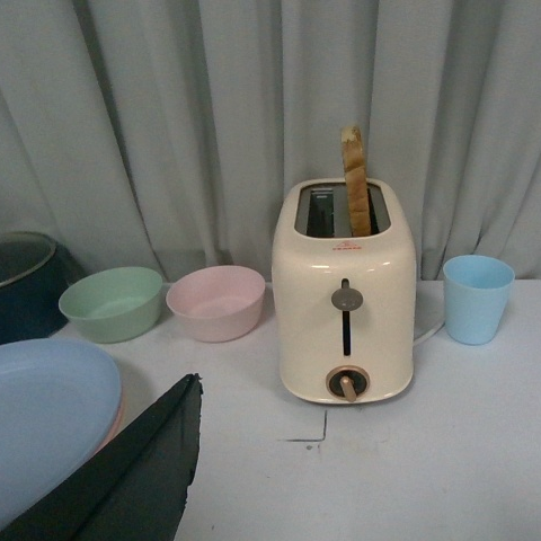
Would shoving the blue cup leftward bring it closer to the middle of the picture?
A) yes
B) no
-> A
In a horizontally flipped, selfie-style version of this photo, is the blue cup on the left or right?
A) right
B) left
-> B
